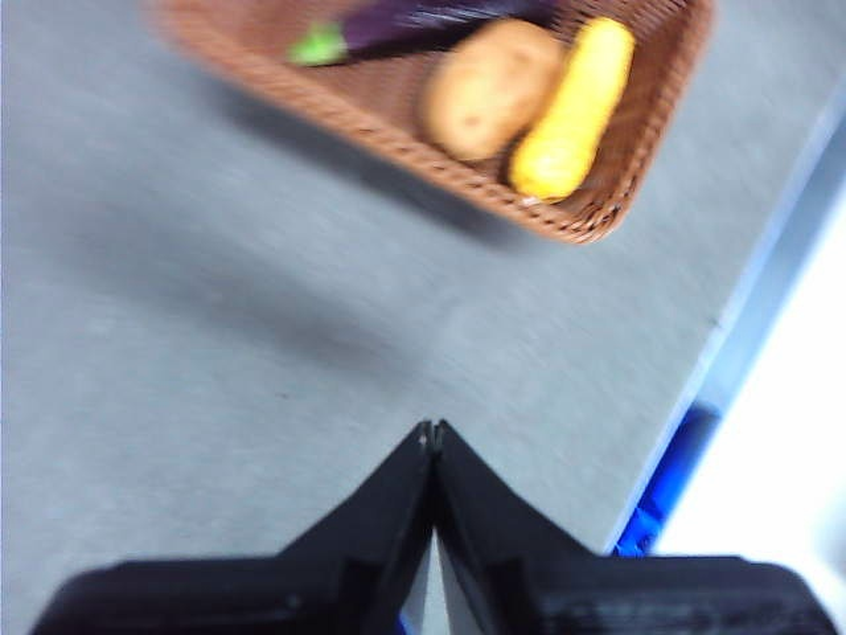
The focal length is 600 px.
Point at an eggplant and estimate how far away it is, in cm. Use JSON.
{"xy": [386, 25], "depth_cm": 44.0}
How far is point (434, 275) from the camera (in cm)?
47.6
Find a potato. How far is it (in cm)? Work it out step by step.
Position in the image: (492, 85)
Endpoints: (435, 141), (546, 30)
Size in pixels = √((546 − 435)² + (141 − 30)²) = 157 px
Real size ≈ 10.9 cm
Distance = focal length × real size ÷ size in pixels = 600 × 10.9 ÷ 157 = 41.7 cm
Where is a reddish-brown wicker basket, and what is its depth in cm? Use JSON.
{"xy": [362, 99], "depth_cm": 46.6}
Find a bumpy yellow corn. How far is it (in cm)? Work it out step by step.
Position in the image: (553, 159)
Endpoints: (551, 98), (605, 126)
Size in pixels = √((605 − 551)² + (126 − 98)²) = 61 px
Real size ≈ 4.4 cm
Distance = focal length × real size ÷ size in pixels = 600 × 4.4 ÷ 61 = 43.3 cm
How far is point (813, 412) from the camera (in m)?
0.416
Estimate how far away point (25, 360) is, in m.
0.487
